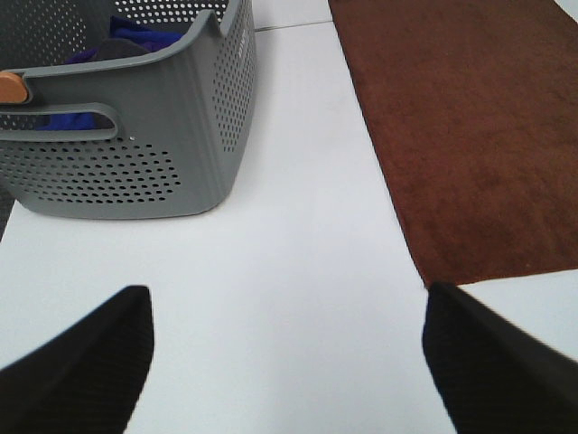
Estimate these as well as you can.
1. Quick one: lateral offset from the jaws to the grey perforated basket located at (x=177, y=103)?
8.3 cm to the left
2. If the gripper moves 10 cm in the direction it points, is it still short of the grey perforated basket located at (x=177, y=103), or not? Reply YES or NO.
YES
